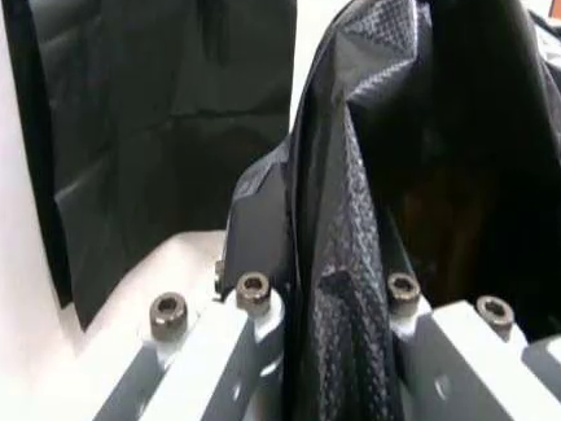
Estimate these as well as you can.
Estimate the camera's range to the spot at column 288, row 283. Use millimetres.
101 millimetres
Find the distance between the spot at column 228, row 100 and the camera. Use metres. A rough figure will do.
0.47 metres
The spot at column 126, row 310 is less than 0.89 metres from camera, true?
Yes
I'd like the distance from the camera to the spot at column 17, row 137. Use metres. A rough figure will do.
0.36 metres
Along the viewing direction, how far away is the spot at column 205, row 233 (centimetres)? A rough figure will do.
55 centimetres
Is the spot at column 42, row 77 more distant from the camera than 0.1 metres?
Yes
